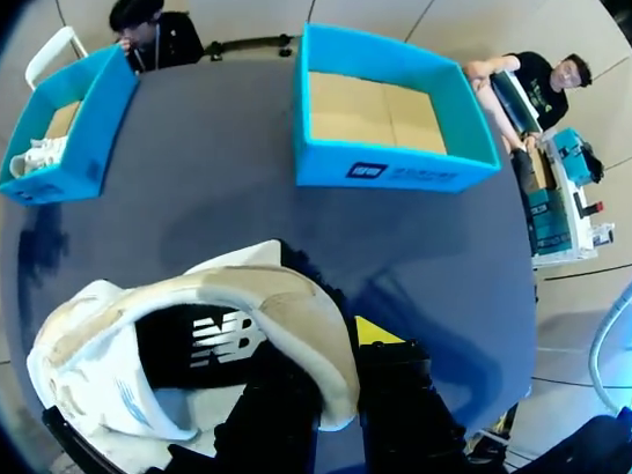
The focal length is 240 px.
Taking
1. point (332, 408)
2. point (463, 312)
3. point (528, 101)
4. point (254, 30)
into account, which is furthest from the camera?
point (254, 30)

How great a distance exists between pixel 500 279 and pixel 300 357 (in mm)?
612

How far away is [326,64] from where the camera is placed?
1.462ft

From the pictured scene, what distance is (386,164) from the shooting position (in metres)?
0.343

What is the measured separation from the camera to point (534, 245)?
1.093 m

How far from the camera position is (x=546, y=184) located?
994 millimetres

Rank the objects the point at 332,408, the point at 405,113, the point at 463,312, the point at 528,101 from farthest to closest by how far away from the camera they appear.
the point at 528,101 → the point at 405,113 → the point at 463,312 → the point at 332,408

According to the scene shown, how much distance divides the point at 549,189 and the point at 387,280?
1.496 meters

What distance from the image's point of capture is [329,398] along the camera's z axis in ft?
0.239

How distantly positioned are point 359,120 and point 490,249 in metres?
0.432

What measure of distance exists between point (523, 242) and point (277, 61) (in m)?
0.823

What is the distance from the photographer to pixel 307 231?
406 mm

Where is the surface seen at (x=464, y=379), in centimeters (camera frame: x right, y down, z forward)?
(32.6, 33.2, 40.7)

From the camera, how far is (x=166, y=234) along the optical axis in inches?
14.12

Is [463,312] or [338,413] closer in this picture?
[338,413]

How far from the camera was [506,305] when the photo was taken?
0.463 m

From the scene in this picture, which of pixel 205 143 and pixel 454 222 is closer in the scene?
pixel 205 143

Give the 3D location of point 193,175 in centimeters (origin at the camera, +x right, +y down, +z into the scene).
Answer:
(-21.9, -10.7, 38.5)

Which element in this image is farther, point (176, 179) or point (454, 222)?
point (454, 222)

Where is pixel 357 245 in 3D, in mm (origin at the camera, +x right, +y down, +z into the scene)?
(71, 15, 417)

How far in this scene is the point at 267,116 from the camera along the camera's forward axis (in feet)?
1.417

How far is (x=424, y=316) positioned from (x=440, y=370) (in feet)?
0.447

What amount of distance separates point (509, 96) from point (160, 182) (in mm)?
1490
